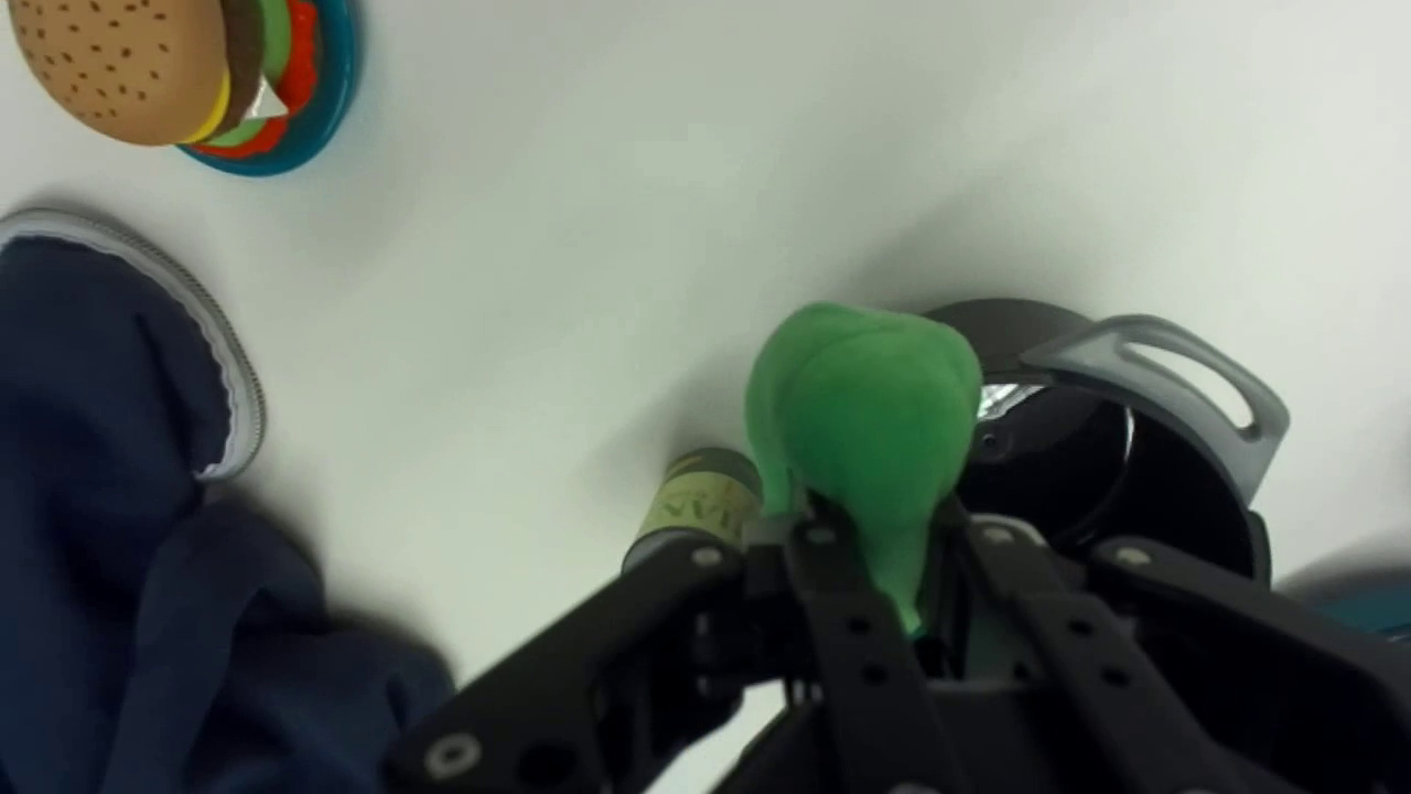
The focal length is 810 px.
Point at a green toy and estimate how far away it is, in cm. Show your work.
Position in the image: (864, 378)
Edge pixels: (747, 427), (954, 485)
Size in the image = √((954 - 747)² + (485 - 427)²) = 215 px
Real size ≈ 4.4 cm
Depth = focal length × real size / size in the image = 810 × 4.4 / 215 = 16.6 cm
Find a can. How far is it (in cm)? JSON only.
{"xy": [708, 503], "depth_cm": 27.3}
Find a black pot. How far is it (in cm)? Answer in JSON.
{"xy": [1109, 455], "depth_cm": 27.3}
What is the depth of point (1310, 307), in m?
0.256
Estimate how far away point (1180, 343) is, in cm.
18.4
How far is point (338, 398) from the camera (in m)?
0.334
